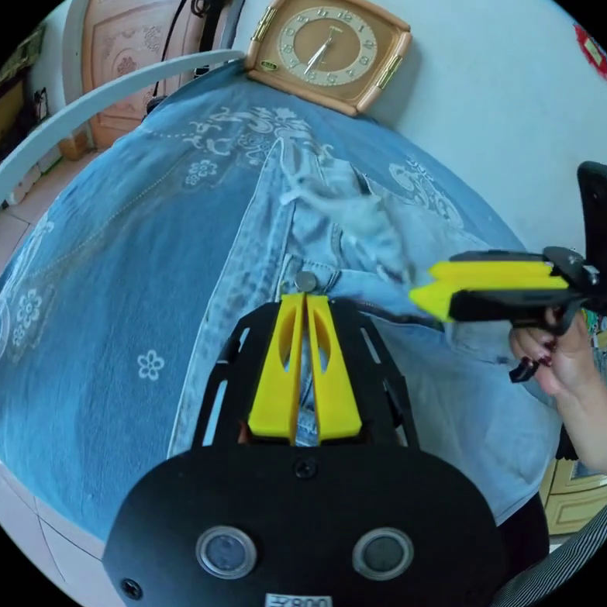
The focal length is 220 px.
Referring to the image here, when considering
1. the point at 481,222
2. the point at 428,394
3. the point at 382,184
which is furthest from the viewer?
the point at 481,222

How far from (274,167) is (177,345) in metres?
0.296

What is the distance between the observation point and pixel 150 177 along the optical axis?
0.729 feet

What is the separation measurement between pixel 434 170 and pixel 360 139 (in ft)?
1.057

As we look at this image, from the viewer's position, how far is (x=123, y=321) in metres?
0.160

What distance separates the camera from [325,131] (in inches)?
16.55

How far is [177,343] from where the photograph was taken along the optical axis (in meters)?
0.174

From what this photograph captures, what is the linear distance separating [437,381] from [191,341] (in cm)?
29.0

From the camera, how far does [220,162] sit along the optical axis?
0.898 feet

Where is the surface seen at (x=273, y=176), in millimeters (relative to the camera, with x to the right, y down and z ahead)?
(-47, -194, 298)

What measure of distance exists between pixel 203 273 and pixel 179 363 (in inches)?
3.62

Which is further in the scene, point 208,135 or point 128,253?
point 208,135

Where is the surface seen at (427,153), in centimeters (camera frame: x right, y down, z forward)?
(47.7, -57.8, 63.9)

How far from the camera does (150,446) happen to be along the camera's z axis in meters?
0.131

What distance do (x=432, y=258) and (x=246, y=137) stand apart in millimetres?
396

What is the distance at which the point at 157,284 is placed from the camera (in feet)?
0.608

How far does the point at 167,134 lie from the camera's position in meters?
0.257

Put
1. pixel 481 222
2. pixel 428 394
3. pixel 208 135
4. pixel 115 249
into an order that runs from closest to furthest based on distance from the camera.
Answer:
1. pixel 115 249
2. pixel 428 394
3. pixel 208 135
4. pixel 481 222

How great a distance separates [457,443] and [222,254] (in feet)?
1.271

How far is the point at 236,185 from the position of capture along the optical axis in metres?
0.267

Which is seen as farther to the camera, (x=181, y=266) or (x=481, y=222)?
(x=481, y=222)

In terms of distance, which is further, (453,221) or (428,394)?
(453,221)

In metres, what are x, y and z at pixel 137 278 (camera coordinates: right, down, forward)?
(-0.165, -0.024, 0.179)
